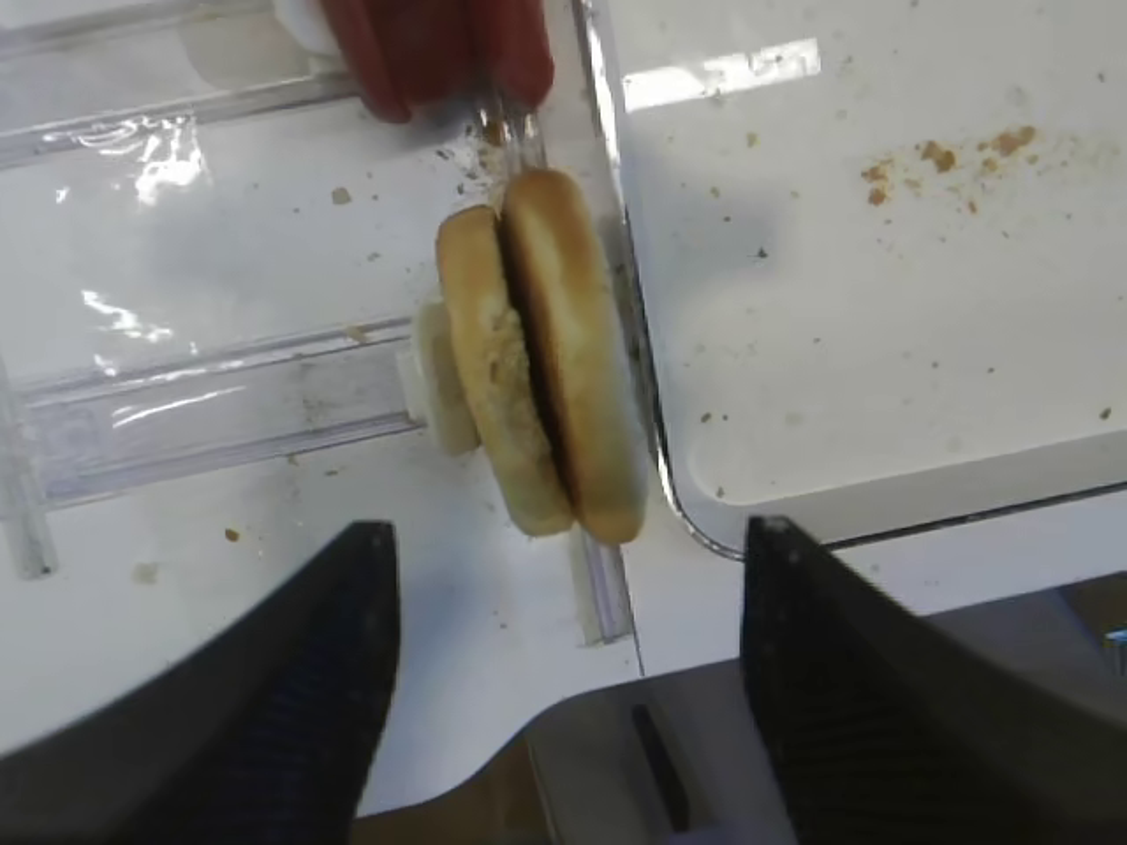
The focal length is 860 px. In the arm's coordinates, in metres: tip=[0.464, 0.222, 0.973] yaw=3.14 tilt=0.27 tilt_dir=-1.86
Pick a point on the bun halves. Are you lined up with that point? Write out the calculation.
Bun halves: pixel (541, 352)
Going straight down, the gripper lands at: (542, 475)
Offset right in the picture ≈ 0.000 m
Offset up in the picture ≈ 0.028 m
Picture right, in the arm's axes = (cos(yaw), sin(yaw)) = (cos(3.14), sin(3.14)) = (-1.000, 0.002)
Picture up, in the arm's axes = (-sin(yaw), cos(yaw)) = (-0.002, -1.000)
Move = offset right * picture right + offset up * picture up = 0.000 * (-1.000, 0.002) + 0.028 * (-0.002, -1.000) = (0.000, -0.028) m
Goal = tip + move = (0.464, 0.222) + (0.000, -0.028) = (0.464, 0.194) m
Length of the move = sqrt(0.000^2 + (-0.028)^2) = 0.028 m
Lined up (within 0.02 m)? 0.028 >= 0.02, so no
